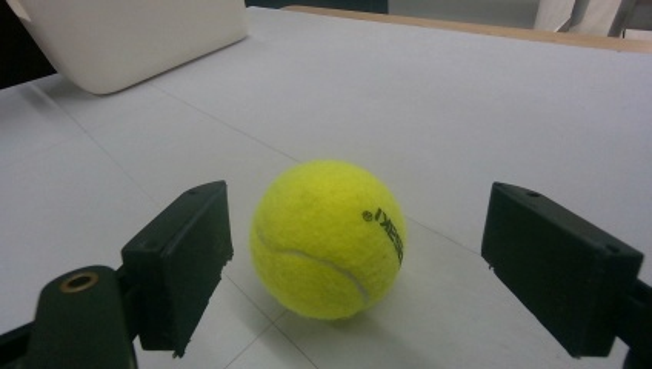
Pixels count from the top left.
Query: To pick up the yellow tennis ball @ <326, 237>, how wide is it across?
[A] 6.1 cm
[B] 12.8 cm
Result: A
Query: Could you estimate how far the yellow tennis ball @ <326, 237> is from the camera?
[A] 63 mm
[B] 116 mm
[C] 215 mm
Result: B
